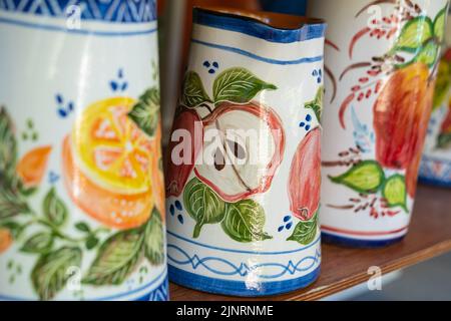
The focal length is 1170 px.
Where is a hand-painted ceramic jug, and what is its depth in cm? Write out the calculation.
Position in the image: (247, 155)
Edge pixels: (237, 294), (257, 13)
Span in the image = sqrt((257 - 237)**2 + (294 - 13)**2) = 282 px
Actual span ~ 19.5 cm
Distance = focal length * actual span / span in the image = 1170 * 19.5 / 282 = 80.9 cm
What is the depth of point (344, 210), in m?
0.937
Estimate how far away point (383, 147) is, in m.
0.921
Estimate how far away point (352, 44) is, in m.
0.904
